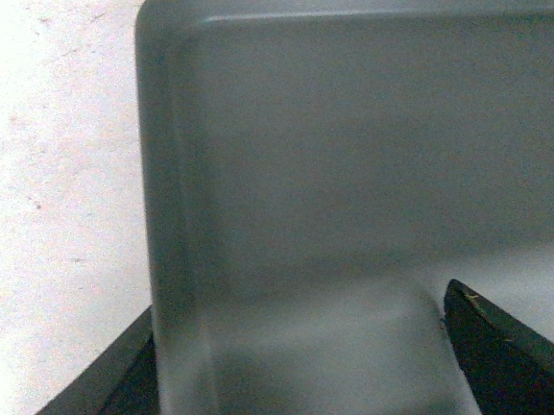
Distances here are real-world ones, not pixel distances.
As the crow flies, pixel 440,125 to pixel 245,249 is 8.9 centimetres.
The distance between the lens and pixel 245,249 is 10.5 centimetres.
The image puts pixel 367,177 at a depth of 13.0 centimetres.
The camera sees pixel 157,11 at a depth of 14.2 centimetres.
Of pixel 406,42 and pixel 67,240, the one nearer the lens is pixel 67,240.
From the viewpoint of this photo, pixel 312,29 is 14.9 centimetres away.
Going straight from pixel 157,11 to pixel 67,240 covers 9.0 centimetres.
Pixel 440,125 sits 14.2 centimetres from the camera.
